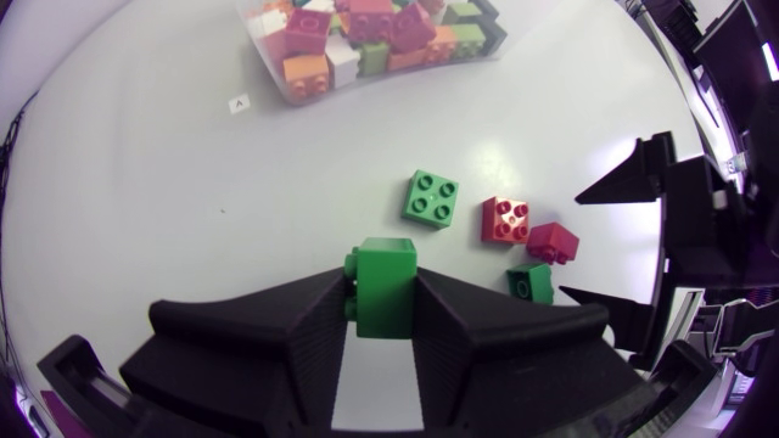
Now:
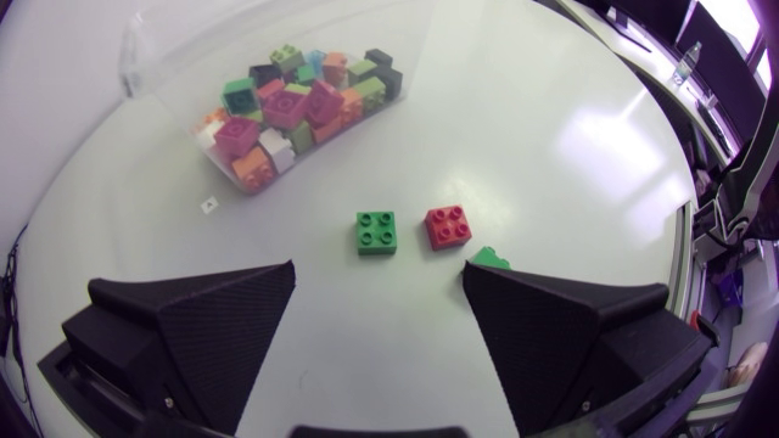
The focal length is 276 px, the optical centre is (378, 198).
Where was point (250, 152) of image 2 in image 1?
[311, 55]
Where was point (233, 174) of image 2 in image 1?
[279, 75]
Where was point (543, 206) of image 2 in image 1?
[593, 233]
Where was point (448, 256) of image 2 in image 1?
[494, 252]
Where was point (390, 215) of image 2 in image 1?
[454, 187]
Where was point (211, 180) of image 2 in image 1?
[249, 75]
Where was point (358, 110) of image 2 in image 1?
[447, 52]
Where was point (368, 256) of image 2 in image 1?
[411, 222]
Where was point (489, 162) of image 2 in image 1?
[562, 165]
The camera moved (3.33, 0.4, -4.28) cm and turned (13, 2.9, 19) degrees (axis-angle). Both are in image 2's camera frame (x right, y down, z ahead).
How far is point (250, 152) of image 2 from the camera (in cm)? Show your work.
In image 1: (311, 55)
Lens distortion: too large to triangulate
Depth ≈ 21.2 cm
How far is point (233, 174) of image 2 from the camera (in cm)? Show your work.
In image 1: (279, 75)
Lens distortion: too large to triangulate
Depth ≈ 21.8 cm
